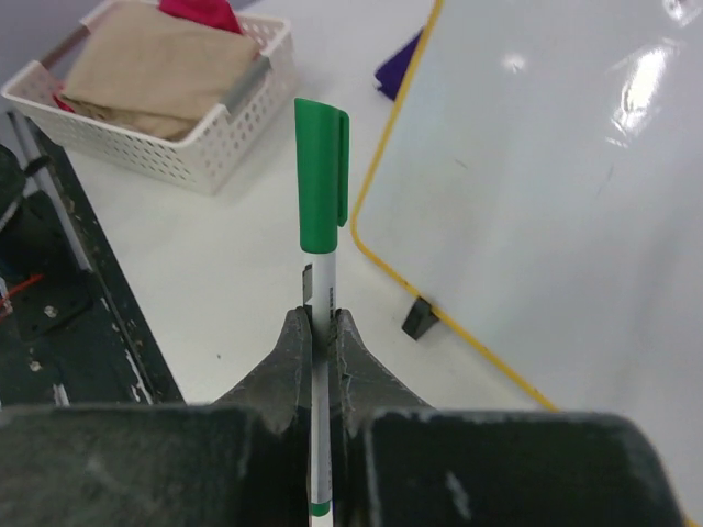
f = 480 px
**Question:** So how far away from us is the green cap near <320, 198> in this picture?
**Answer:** Its depth is about 12.9 centimeters.

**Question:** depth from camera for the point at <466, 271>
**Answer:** Roughly 33.9 centimeters.

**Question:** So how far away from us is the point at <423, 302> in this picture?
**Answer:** It's roughly 35.9 centimeters from the lens.

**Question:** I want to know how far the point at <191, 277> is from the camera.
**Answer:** It's about 44.9 centimeters away.

